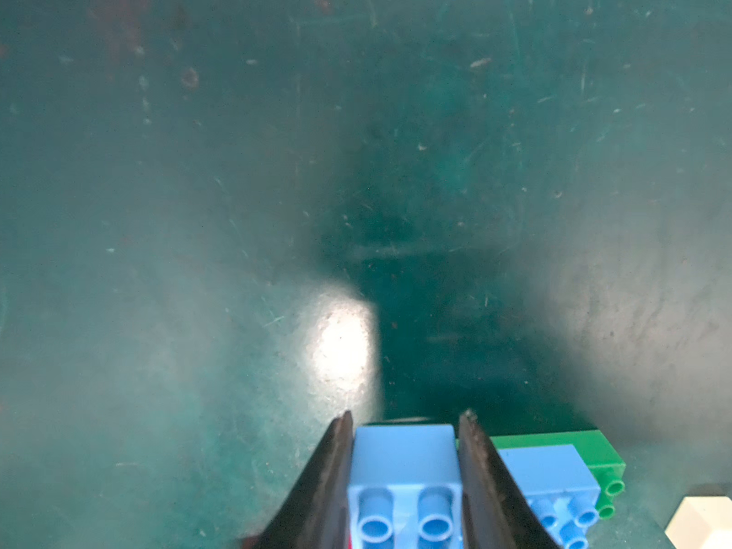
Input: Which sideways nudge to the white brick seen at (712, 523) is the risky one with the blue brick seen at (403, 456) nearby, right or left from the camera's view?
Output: left
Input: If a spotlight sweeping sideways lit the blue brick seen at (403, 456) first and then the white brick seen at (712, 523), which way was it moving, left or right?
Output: right
